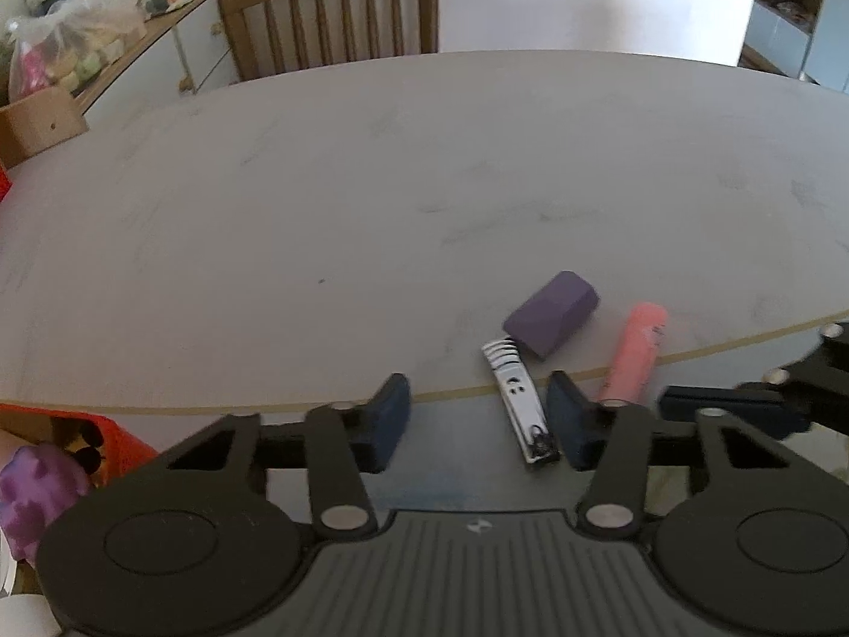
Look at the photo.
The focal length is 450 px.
To centre the pink tube in a zoomed-in view, which direction should the view window pan, left or right?
[a] right [b] left
-> [a] right
Working up from the photo's lower edge, would the purple block at (552,312) be met sooner than the silver nail clipper?
[a] yes [b] no
-> [b] no
For someone behind the camera facing the same way, is the purple block at (552,312) on their right-hand side?
[a] yes [b] no
-> [a] yes
